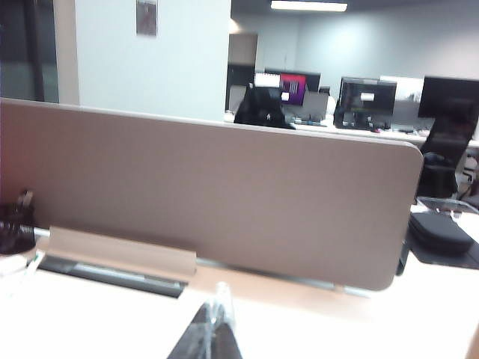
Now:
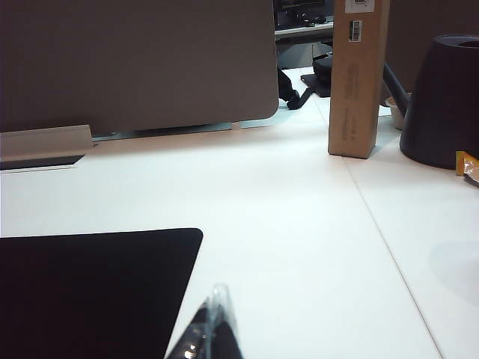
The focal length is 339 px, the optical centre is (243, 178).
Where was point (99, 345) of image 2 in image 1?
out of view
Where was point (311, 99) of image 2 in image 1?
[412, 263]
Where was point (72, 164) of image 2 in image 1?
[176, 298]
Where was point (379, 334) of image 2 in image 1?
out of view
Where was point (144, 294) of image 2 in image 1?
out of view
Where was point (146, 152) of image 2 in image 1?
[249, 303]
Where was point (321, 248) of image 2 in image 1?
out of view
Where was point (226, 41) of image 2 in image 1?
[356, 215]
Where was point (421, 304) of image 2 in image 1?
out of view
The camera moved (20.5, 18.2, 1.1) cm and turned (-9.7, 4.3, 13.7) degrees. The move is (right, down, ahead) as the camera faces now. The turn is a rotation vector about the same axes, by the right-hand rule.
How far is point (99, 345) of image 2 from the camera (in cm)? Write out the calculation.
Match in image 1: out of view, so can't triangulate
Estimated depth ≈ 28.5 cm
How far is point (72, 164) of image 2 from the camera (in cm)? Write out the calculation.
Match in image 1: (176, 298)
Lens distortion: small
Corrected for the turn = (176, 298) rotated by (9.7, -4.3, -13.7) degrees = (176, 253)
Shift in x = 176 - 72 = 104 px
Pixels from centre = 176 - 243 = -67 px
Depth = (focal length * move right - pixels from centre * move ahead) / shift = (339 * 20.5 - (-67) * 1.1) / 104 = (6949.5 - (-73.7)) / 104 = 7023.2 / 104 = 67.5 cm
